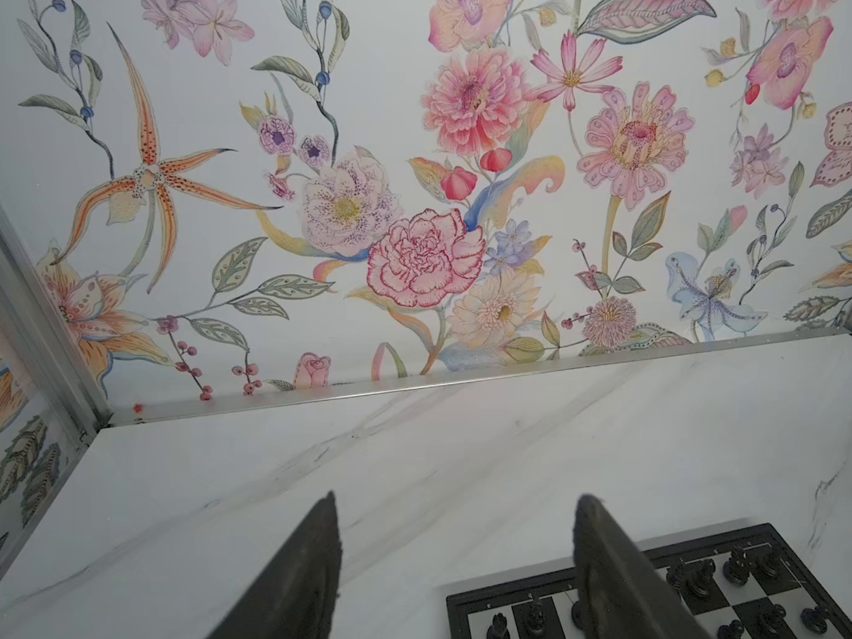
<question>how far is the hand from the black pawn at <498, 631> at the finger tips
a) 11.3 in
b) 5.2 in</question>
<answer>a) 11.3 in</answer>
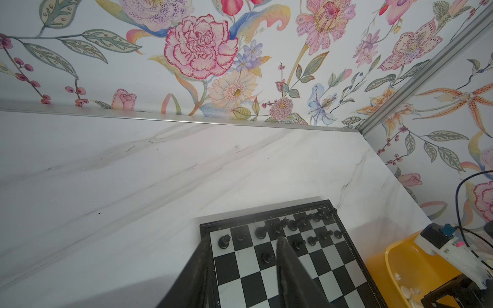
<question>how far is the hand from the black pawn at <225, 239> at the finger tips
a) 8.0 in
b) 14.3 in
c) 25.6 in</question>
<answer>a) 8.0 in</answer>
